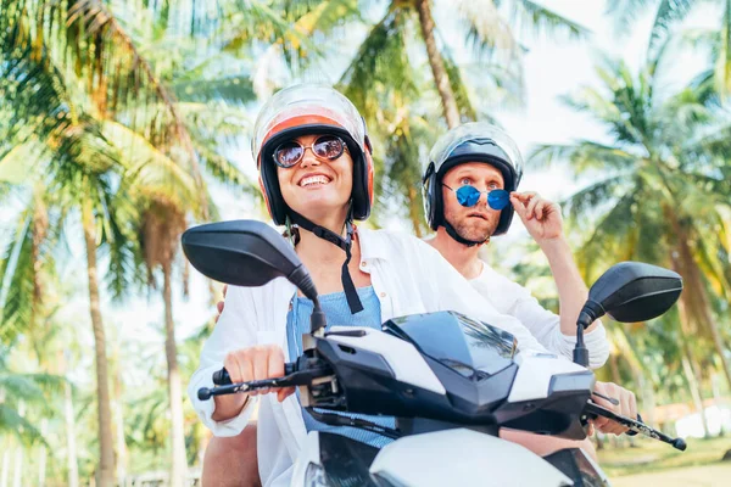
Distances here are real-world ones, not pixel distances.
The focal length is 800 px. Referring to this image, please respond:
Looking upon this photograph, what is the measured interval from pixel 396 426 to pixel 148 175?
13455 millimetres

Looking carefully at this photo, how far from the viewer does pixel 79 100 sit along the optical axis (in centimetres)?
1419

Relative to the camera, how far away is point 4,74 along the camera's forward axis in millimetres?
11711

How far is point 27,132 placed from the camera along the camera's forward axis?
1324 centimetres

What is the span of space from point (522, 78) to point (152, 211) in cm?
878

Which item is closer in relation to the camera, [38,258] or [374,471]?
[374,471]

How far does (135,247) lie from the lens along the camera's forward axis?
19.0 metres

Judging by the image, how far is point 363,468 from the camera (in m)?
1.46

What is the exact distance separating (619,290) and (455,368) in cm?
55

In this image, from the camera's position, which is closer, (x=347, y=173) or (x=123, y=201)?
(x=347, y=173)

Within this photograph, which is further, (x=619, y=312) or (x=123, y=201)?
(x=123, y=201)

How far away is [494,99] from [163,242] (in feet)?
29.8

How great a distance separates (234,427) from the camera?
1.90 m

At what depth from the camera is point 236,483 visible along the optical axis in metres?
2.60

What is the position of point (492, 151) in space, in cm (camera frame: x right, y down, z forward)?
(62, -44, 388)

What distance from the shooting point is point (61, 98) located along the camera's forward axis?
1301cm

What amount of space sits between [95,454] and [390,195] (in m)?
49.9

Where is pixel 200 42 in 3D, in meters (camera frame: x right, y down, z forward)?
(-3.86, -4.72, 18.80)

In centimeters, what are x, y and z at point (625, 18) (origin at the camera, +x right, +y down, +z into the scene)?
(545, -471, 1683)

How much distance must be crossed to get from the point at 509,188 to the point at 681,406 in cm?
5772

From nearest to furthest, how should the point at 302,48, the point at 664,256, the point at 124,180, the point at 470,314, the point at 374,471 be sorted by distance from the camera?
the point at 374,471 < the point at 470,314 < the point at 302,48 < the point at 124,180 < the point at 664,256

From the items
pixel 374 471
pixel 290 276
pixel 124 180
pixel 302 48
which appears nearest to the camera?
pixel 374 471

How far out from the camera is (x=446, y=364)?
1406 mm
